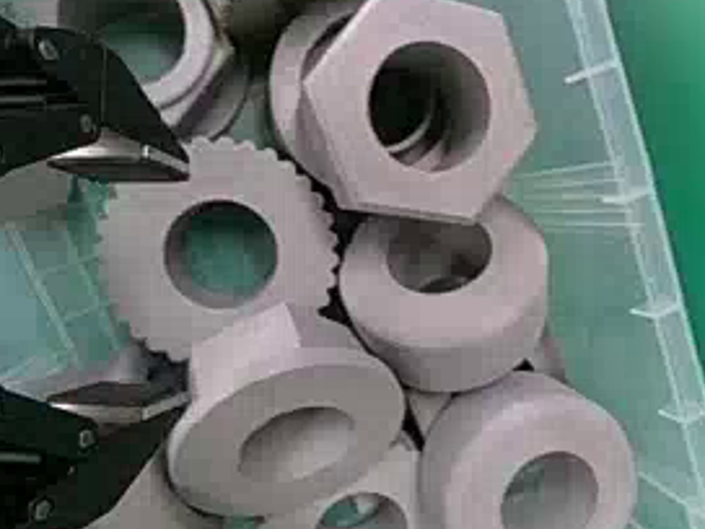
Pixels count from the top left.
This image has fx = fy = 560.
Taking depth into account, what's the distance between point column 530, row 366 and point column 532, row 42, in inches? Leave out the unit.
6.5
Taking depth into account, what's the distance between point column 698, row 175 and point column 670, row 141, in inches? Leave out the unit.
1.3
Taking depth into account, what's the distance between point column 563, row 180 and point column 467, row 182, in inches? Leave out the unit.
1.7
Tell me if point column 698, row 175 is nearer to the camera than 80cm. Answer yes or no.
Yes
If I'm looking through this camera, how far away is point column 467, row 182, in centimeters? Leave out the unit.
22.3
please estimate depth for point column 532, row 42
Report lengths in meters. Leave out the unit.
0.216
